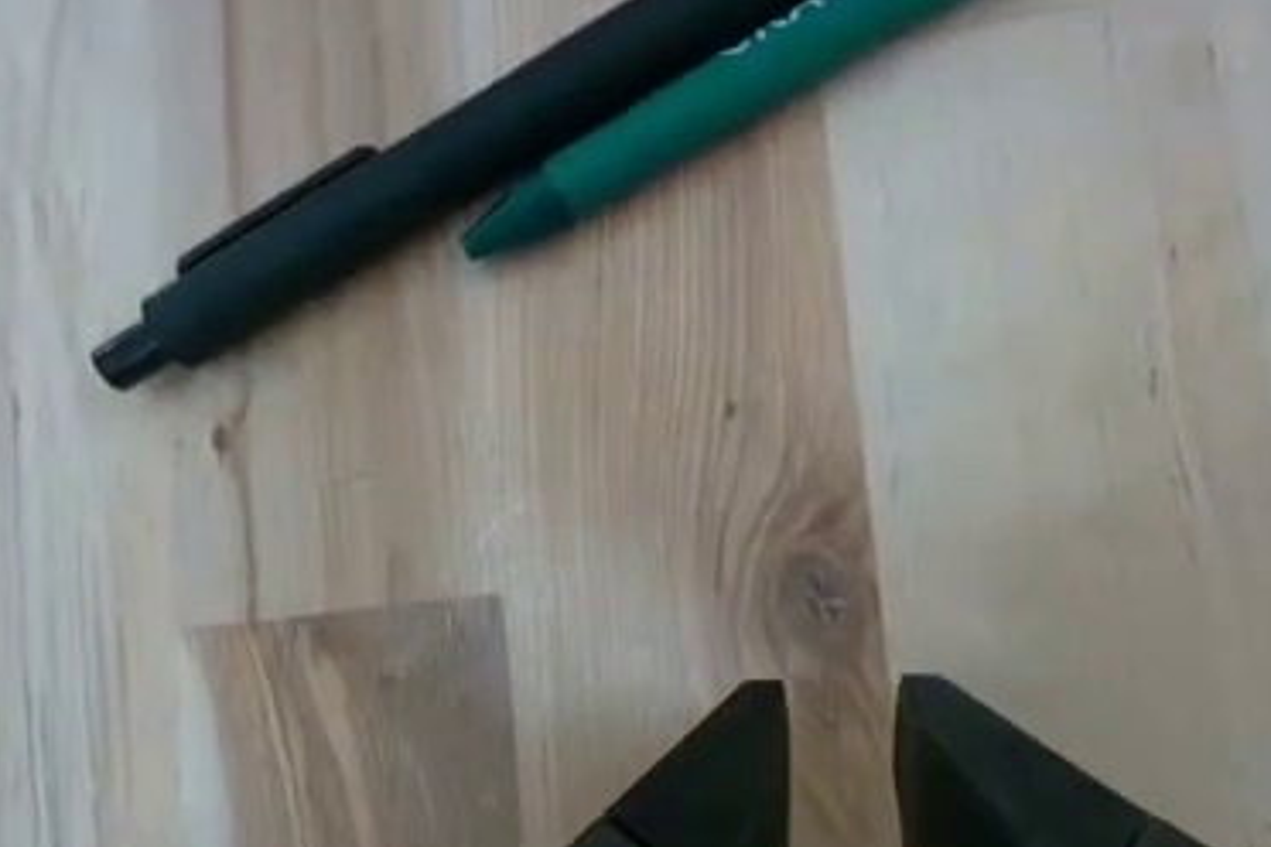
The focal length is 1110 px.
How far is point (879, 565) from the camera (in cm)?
12.3
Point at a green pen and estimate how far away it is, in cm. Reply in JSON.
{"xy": [732, 90], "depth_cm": 12.6}
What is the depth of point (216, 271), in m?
0.132
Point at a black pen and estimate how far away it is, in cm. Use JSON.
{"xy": [384, 192], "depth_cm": 13.1}
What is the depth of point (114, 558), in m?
0.138
